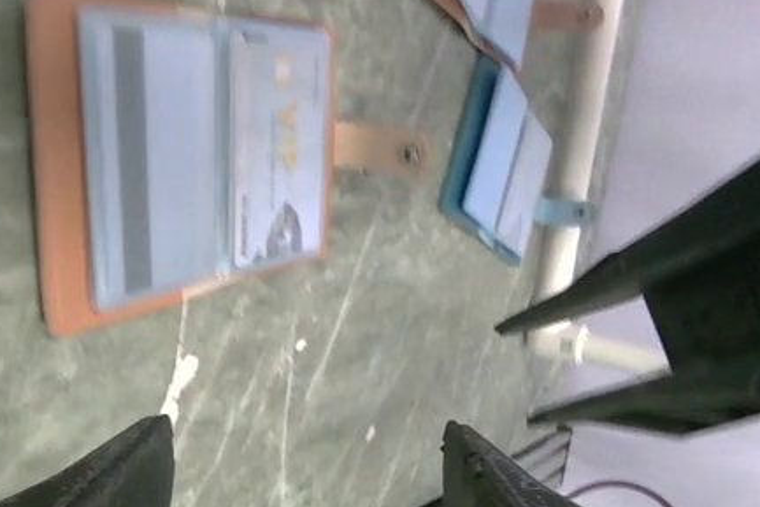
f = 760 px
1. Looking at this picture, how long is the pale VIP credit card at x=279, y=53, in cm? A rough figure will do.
Around 9 centimetres
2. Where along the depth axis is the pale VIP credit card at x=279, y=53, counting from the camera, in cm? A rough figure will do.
Around 29 centimetres
